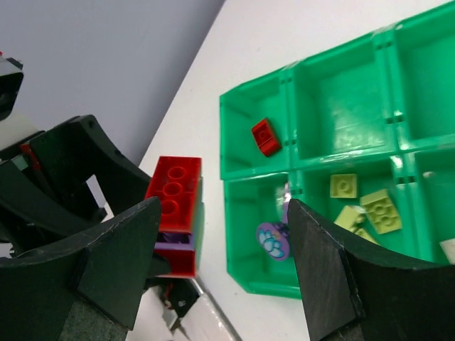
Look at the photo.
> Before I go further, how long is the red lego at (267, 142)?
Roughly 5.8 cm at its longest.
> Camera distance of the purple lego at (272, 234)?
About 41.5 cm from the camera.
> Camera-to-red lego at (267, 142) range?
It's 45.1 cm away.
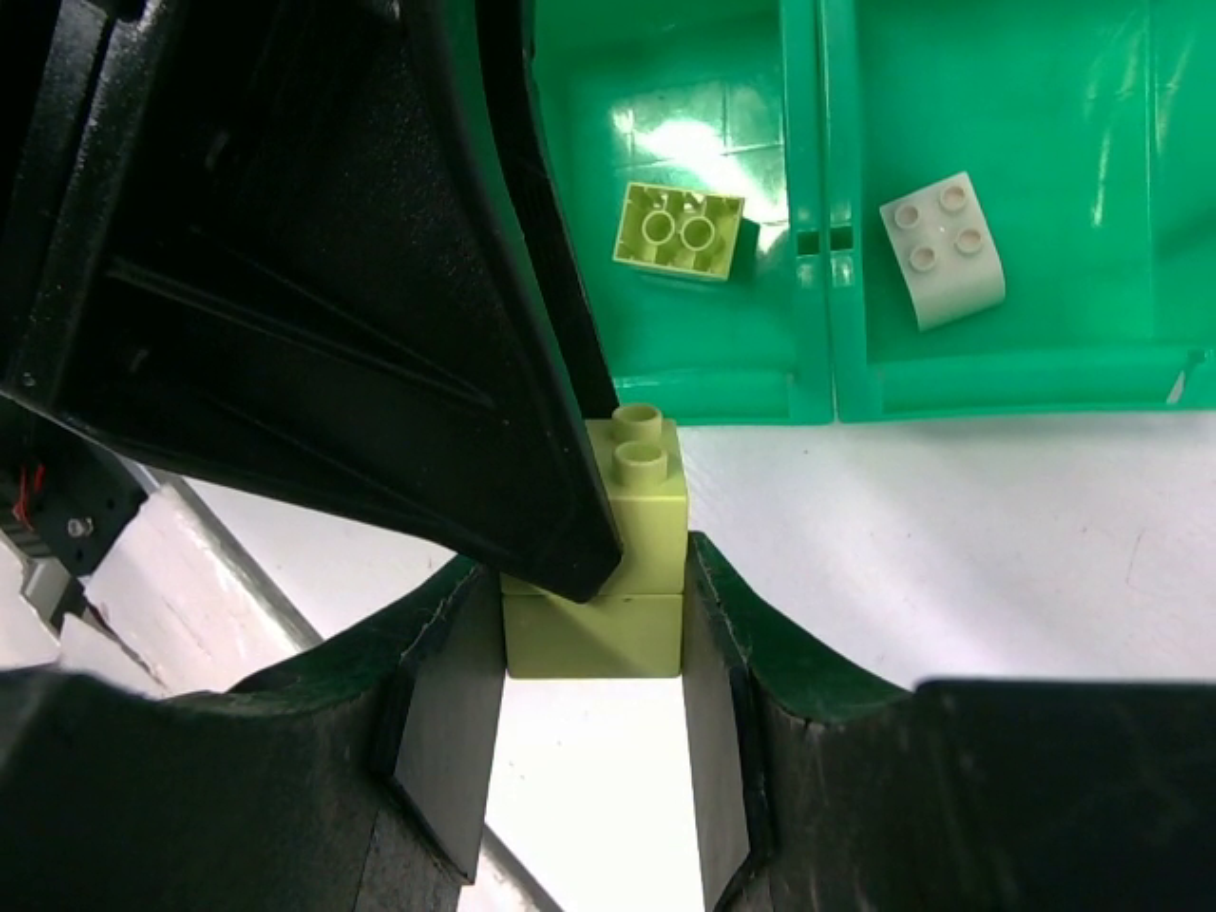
> Before I go further, how long is the yellow-green square plastic toy brick at (681, 232)?
Roughly 4.6 cm at its longest.
> Camera distance of the bright green plastic compartment tray at (808, 109)?
About 22.3 cm from the camera.
> Camera-to-yellow-green square plastic toy brick at (681, 232) range?
It's 29.2 cm away.
